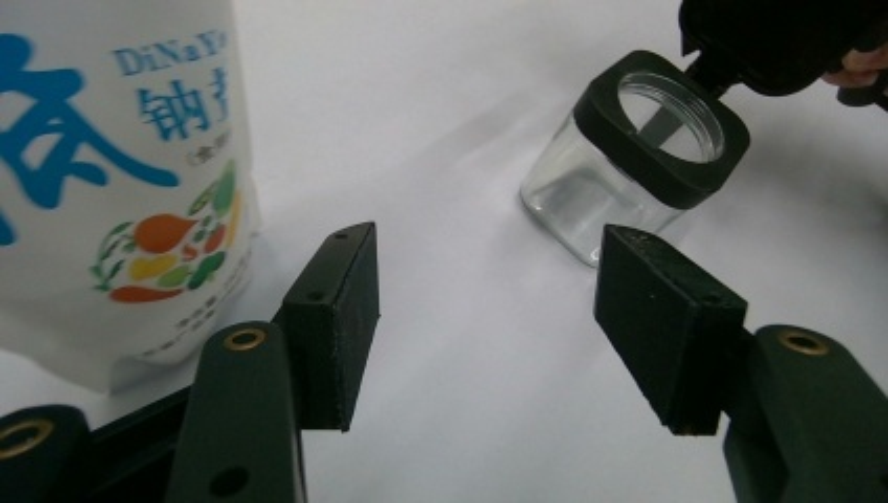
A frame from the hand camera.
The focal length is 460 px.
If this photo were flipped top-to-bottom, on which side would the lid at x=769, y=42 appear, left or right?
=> Right
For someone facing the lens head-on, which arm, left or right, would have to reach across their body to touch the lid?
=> Right
